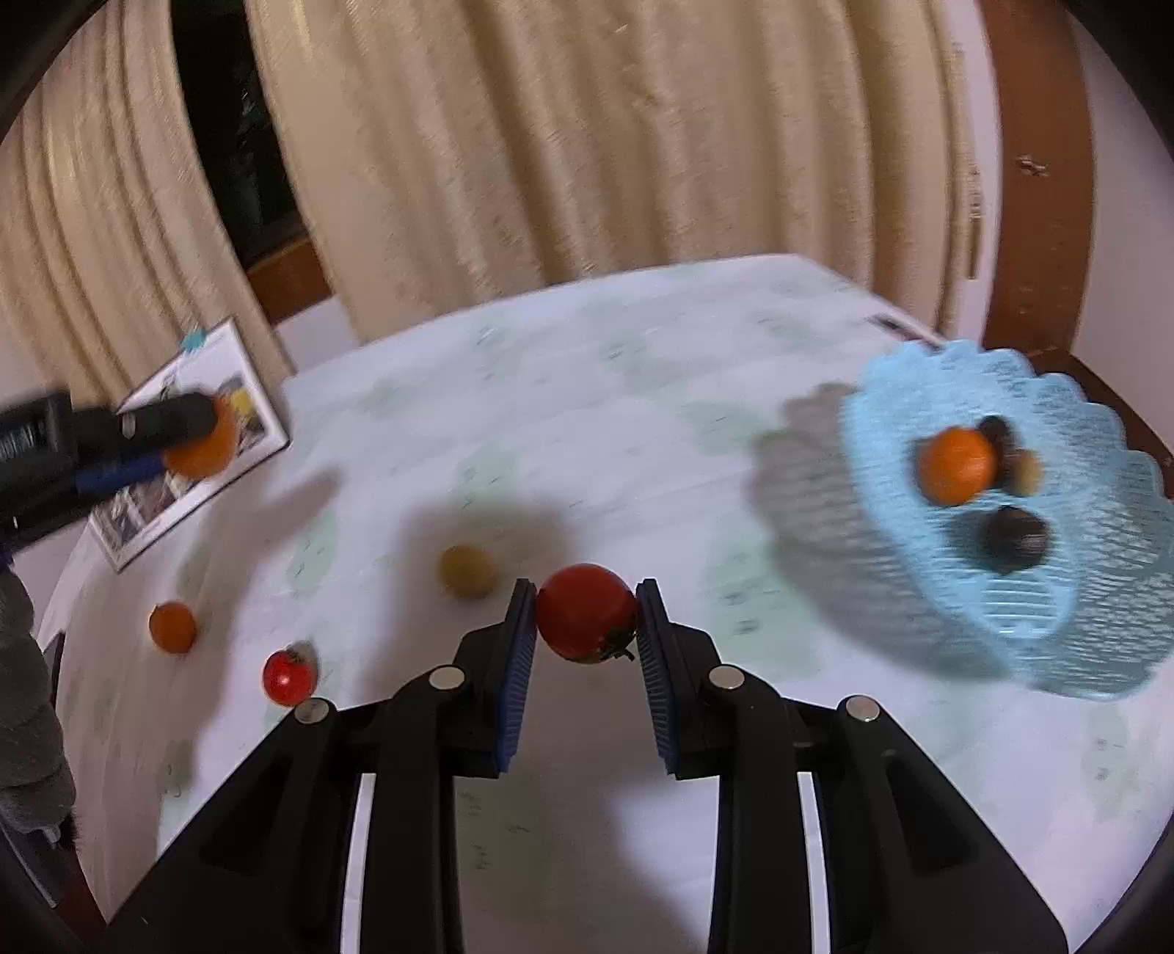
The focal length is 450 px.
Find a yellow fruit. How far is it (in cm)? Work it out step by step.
Pixel: (467, 569)
Opposite edges: (436, 572), (498, 572)
Size in pixels = 498 - 436 = 62 px
Real size: about 2.9 cm
Distance from the camera = focal length * real size / size in pixels = 450 * 2.9 / 62 = 21.0 cm
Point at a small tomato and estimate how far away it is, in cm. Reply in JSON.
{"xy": [288, 676], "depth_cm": 16.4}
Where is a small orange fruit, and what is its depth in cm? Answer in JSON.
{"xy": [958, 467], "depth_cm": 15.7}
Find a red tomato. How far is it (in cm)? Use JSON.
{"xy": [585, 613], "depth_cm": 10.8}
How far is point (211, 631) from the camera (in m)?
0.21
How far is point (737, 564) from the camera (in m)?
0.19
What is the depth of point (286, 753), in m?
0.05
